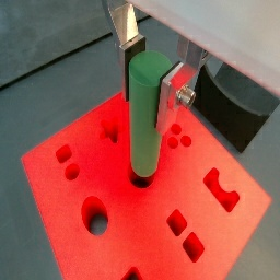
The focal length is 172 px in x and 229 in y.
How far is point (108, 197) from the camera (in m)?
0.20
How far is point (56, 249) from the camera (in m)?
0.17
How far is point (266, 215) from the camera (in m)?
0.25
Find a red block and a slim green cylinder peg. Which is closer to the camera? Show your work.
Red block: at (120, 198), depth ~ 20.3 cm
Slim green cylinder peg: at (145, 115), depth ~ 13.4 cm
Depths: 13.4 < 20.3
Closer: slim green cylinder peg
